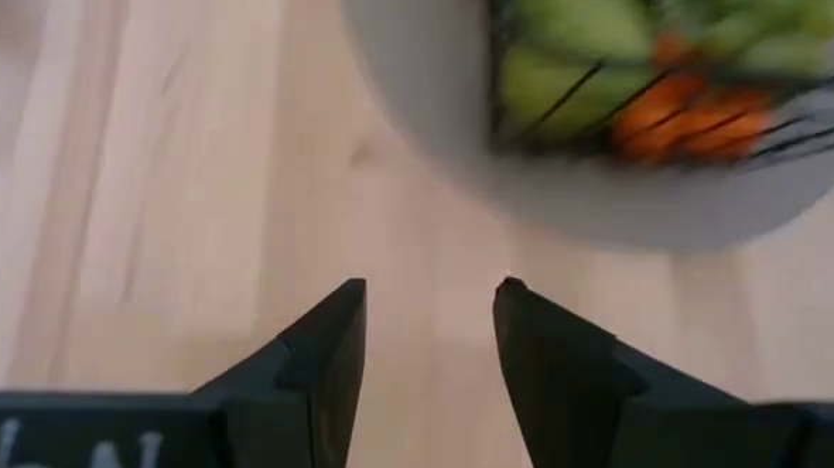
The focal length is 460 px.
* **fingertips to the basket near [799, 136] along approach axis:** 19.9cm.
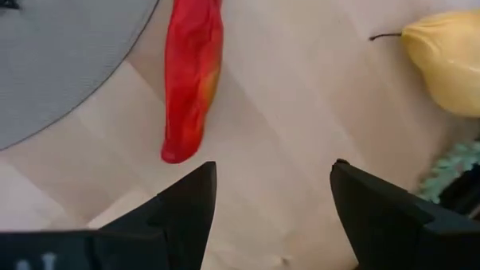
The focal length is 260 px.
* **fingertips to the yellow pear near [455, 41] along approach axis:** 8.5cm.
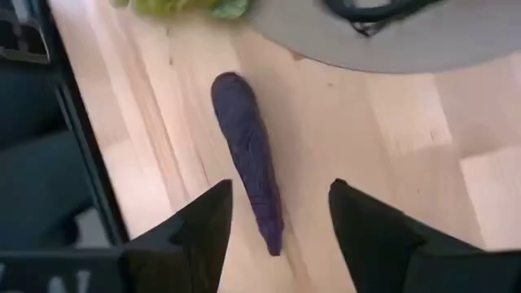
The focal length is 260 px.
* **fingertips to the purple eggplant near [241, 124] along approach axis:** 10.2cm.
